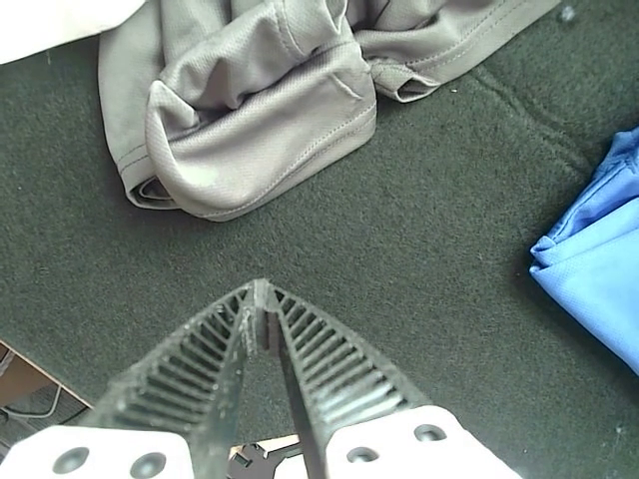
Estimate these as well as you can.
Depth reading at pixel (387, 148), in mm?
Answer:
In camera coordinates, pixel (387, 148) has a depth of 243 mm.
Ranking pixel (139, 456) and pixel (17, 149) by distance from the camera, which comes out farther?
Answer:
Comparing pixel (139, 456) with pixel (17, 149), the object at greater depth is pixel (17, 149).
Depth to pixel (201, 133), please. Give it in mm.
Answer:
The distance from the camera to pixel (201, 133) is 199 mm.
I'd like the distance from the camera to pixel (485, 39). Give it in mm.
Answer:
The camera sees pixel (485, 39) at a depth of 222 mm.
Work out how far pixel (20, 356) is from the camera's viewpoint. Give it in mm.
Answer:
Pixel (20, 356) is at a depth of 294 mm.
